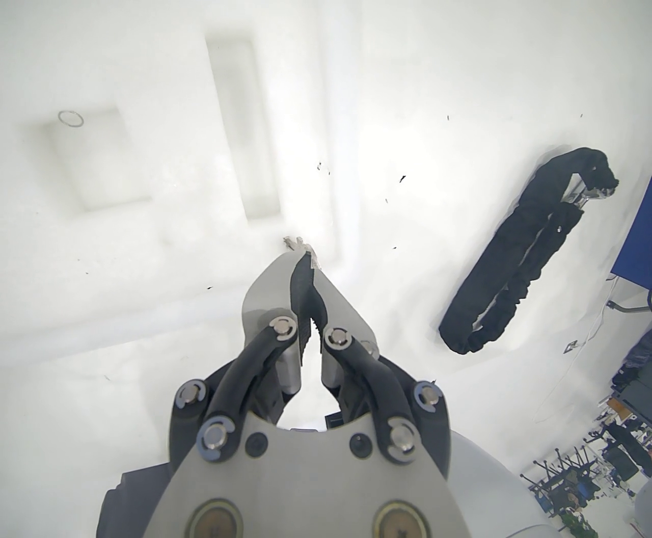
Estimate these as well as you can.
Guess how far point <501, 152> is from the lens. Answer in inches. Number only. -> 8.3
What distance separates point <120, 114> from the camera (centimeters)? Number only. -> 13.0
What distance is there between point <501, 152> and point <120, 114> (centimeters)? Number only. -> 29.3
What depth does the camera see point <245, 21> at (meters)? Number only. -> 0.127
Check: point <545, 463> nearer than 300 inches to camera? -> yes
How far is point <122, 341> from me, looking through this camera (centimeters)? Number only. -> 19.4
